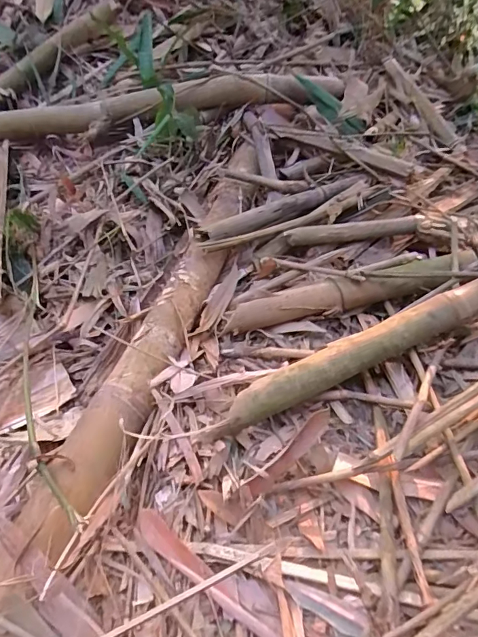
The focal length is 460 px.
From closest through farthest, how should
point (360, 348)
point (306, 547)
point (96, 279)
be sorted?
point (306, 547) < point (360, 348) < point (96, 279)

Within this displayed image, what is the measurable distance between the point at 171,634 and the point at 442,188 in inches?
36.70

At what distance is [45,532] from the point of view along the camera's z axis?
0.437m

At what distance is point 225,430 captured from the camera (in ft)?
1.740

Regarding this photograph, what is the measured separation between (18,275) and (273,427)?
1.688 ft

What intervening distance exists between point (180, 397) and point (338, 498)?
0.698 ft

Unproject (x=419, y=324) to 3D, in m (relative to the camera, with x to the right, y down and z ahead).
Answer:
(0.238, 0.008, 0.602)

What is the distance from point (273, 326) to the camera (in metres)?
0.688

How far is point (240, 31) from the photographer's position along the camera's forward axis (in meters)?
1.448

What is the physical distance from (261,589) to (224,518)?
2.85 inches

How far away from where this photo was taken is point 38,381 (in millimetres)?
656

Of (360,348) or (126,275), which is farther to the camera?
(126,275)

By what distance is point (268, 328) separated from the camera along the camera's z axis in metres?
0.688

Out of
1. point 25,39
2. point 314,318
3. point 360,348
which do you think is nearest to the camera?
point 360,348

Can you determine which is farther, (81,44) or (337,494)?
(81,44)

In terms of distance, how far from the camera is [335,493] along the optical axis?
50.9 centimetres

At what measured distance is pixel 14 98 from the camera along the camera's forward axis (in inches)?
42.87

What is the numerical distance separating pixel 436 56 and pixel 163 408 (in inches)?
67.16

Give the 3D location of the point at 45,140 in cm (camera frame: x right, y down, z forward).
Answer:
(-44.0, -40.3, 104.1)

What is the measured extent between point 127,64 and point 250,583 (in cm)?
114.0

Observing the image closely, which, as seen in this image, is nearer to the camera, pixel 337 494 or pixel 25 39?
pixel 337 494

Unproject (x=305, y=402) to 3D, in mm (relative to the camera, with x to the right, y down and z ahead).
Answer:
(85, 106, 581)

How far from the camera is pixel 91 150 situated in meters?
1.042
